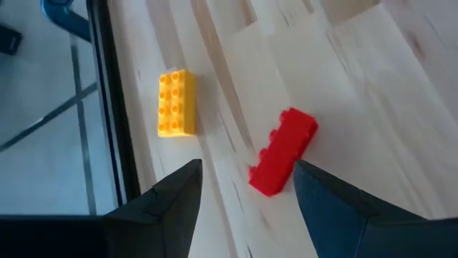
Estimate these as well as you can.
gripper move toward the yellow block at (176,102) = Left by 6 cm, then up by 0 cm, then forward by 12 cm.
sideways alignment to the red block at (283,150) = Right by 3 cm.
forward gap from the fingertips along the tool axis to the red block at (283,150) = 5 cm.
